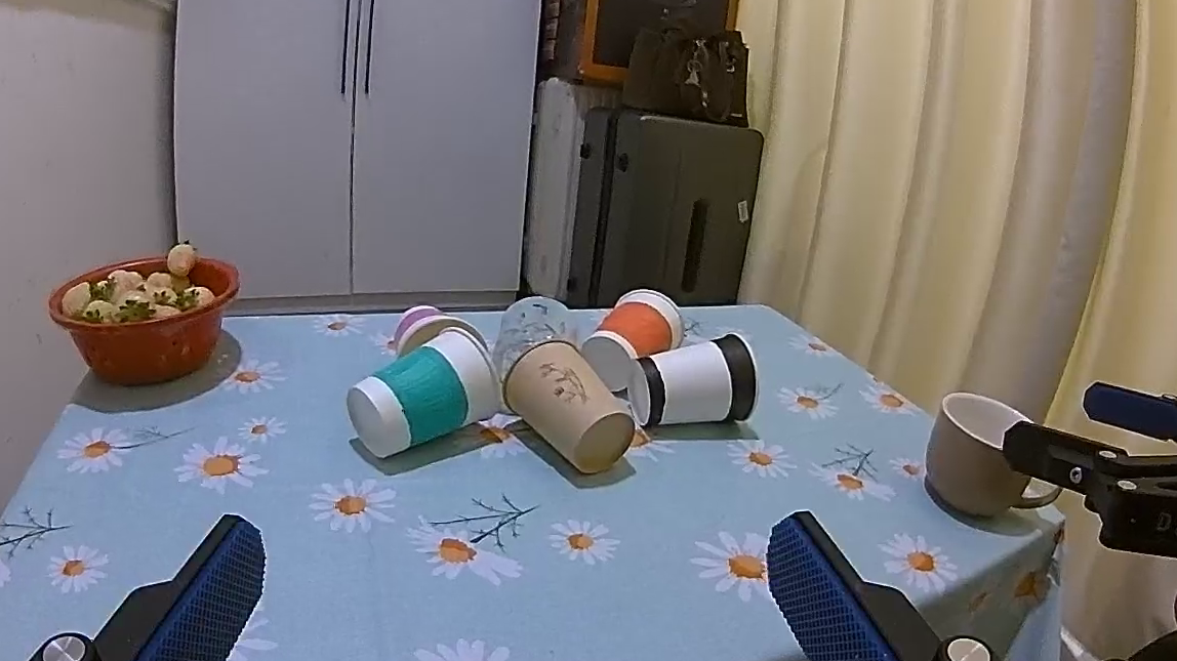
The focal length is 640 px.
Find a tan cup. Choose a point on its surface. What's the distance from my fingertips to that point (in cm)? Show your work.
Where the fingertips would meet: pixel (518, 510), depth ≈ 13.1 cm
Tan cup: pixel (554, 387), depth ≈ 44.1 cm
Ahead = object depth - fingertip depth = 44.1 - 13.1 = 31.0 cm
Right of the fingertips ≈ 2.4 cm
Down from the fingertips ≈ -0.5 cm
Total distance = √(ahead² + right² + down²) = √(31.0² + 2.4² + (-0.5)²) = 31.1 cm
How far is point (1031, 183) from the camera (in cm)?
73.1
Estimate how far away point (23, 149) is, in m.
0.71
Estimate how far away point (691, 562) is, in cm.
35.5
